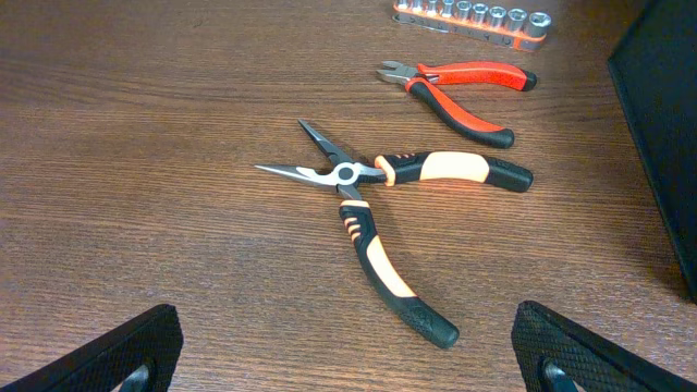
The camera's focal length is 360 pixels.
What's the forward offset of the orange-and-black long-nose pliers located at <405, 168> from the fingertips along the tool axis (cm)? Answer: 12.5 cm
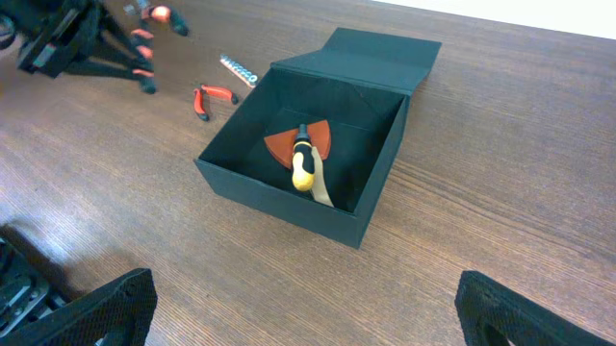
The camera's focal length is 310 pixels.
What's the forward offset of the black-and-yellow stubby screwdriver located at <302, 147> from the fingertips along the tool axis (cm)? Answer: 29.8 cm
